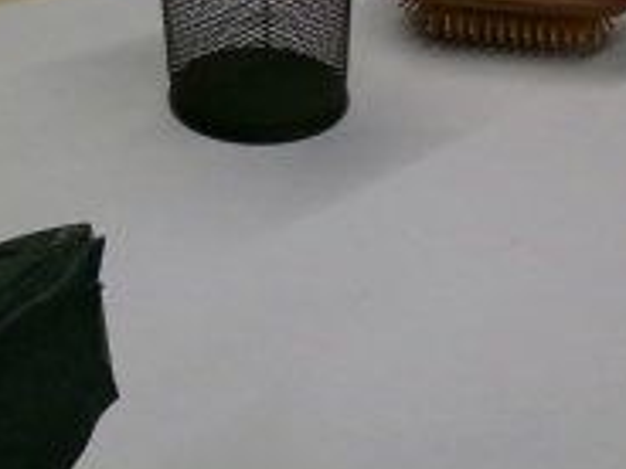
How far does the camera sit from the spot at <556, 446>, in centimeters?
20.5 centimeters
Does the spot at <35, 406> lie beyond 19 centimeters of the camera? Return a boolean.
false
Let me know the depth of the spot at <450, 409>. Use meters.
0.216 meters
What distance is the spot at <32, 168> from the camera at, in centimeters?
31.1 centimeters
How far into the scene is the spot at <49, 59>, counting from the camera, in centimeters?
38.5 centimeters
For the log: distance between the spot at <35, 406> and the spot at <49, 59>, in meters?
0.339 meters
